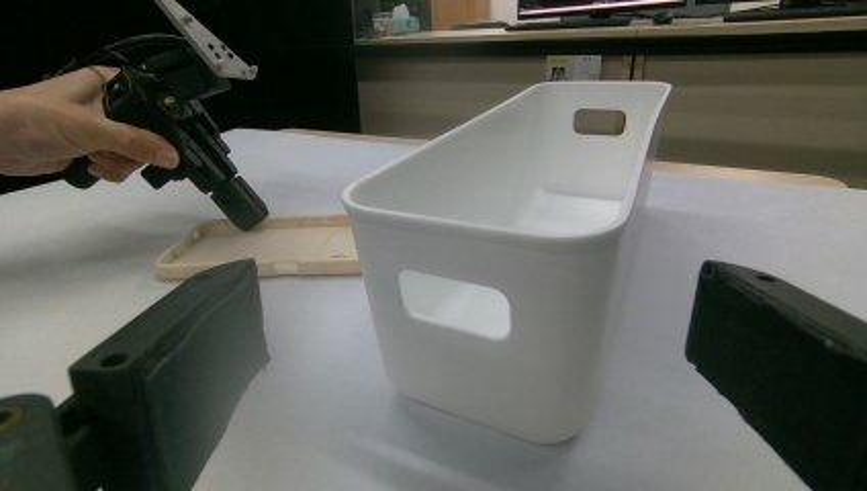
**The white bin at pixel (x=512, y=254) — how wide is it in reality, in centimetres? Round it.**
around 9cm

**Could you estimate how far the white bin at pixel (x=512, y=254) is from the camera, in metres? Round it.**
around 0.13m

